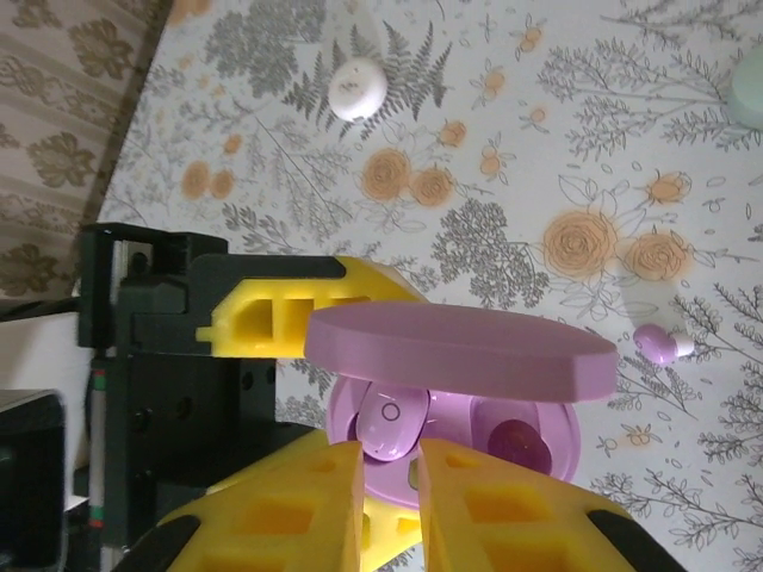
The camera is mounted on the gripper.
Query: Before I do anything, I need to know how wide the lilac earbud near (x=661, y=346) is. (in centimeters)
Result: 1.7
